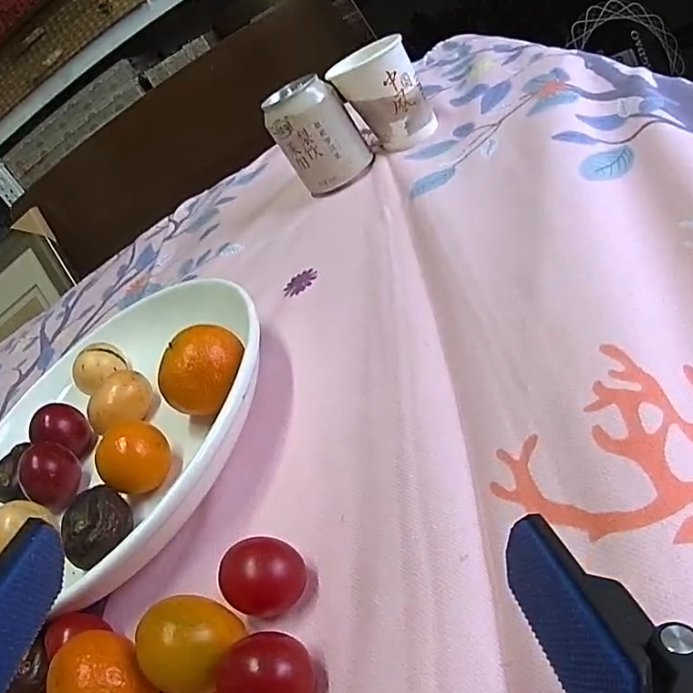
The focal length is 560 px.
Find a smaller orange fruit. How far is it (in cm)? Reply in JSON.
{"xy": [134, 457], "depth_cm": 25.5}
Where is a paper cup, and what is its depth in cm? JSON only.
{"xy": [372, 77], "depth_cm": 39.1}
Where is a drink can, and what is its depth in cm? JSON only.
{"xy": [306, 119], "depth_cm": 40.9}
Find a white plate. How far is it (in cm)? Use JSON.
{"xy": [144, 329], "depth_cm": 39.6}
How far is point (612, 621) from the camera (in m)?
0.070
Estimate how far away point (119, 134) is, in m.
1.135
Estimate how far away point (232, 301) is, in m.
0.322
